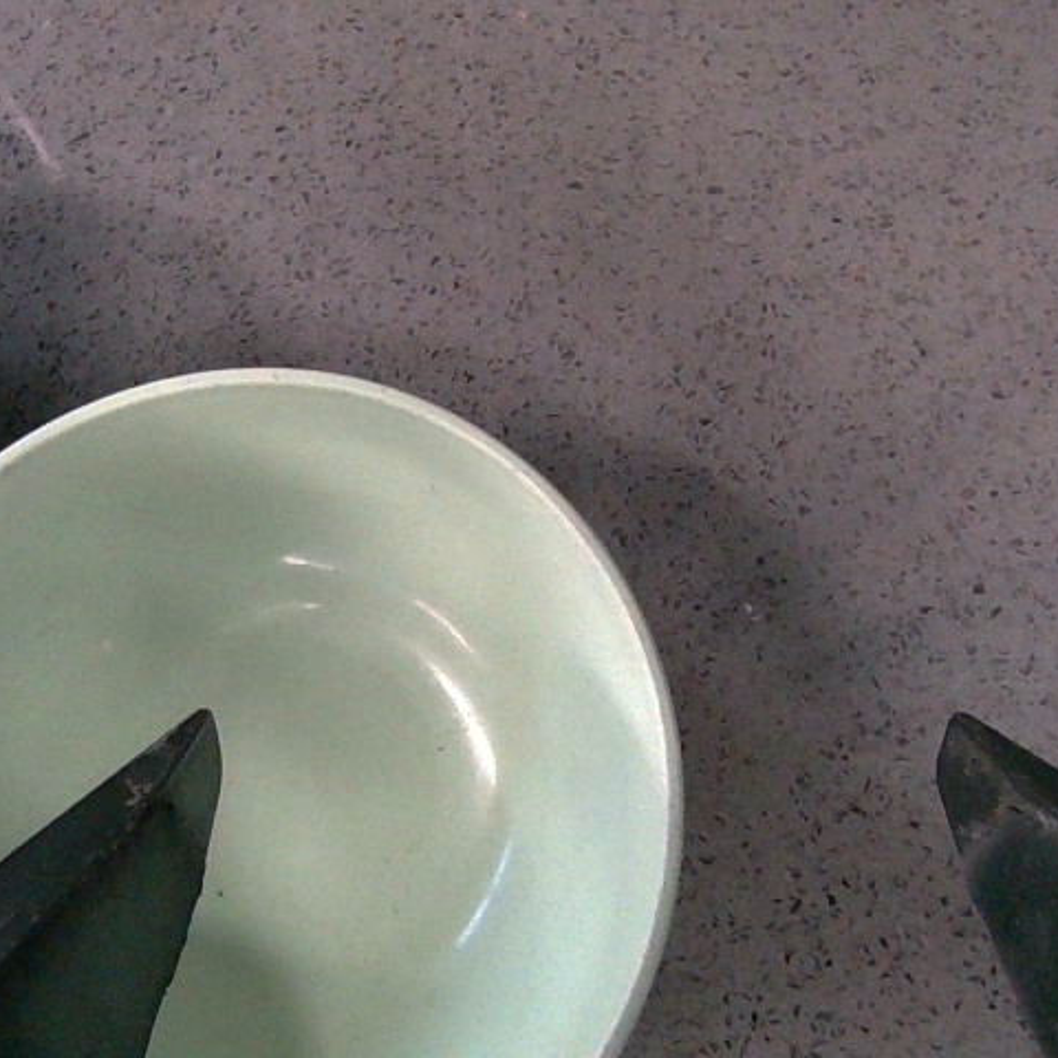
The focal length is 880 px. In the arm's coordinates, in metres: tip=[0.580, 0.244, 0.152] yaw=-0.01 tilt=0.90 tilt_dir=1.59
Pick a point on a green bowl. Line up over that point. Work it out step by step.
Green bowl: pixel (298, 552)
Where the gripper would land: (538, 796)
Offset right in the picture ≈ -0.048 m
Offset up in the picture ≈ 0.047 m
Picture right, in the arm's axes = (cos(yaw), sin(yaw)) = (cos(-0.01), sin(-0.01)) = (1.000, -0.010)
Picture up, in the arm's axes = (-sin(yaw), cos(yaw)) = (0.010, 1.000)
Move = offset right × picture right + offset up × picture up = -0.048 × (1.000, -0.010) + 0.047 × (0.010, 1.000) = (-0.048, 0.047) m
Goal = tip + move = (0.580, 0.244) + (-0.048, 0.047) = (0.532, 0.291) m
Distance to move = √((-0.048)² + 0.047²) = 0.067 m
Lined up before the move (within 0.02 m)? 0.067 ≥ 0.02, so no
